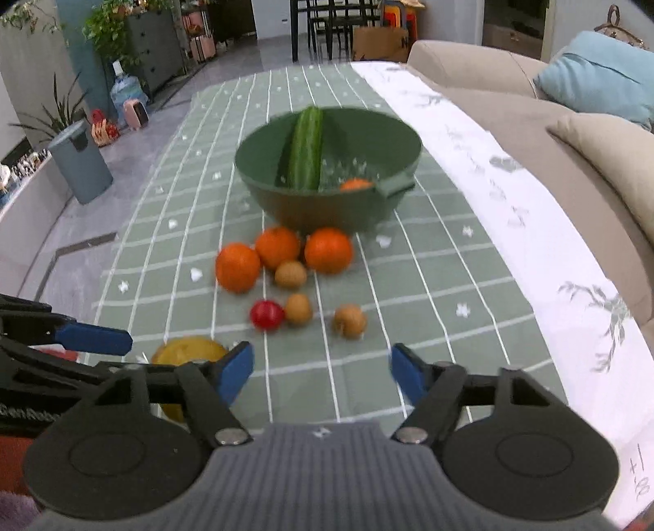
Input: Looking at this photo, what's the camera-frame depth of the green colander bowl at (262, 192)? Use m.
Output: Roughly 0.256 m.
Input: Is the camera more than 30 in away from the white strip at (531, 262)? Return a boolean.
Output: False
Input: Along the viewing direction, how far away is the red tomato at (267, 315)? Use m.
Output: Roughly 0.244 m.
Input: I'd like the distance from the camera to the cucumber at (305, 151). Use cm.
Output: Roughly 32.0 cm.
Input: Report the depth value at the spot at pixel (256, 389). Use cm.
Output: Roughly 22.3 cm.
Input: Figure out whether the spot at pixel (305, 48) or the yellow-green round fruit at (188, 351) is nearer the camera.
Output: The yellow-green round fruit at (188, 351).
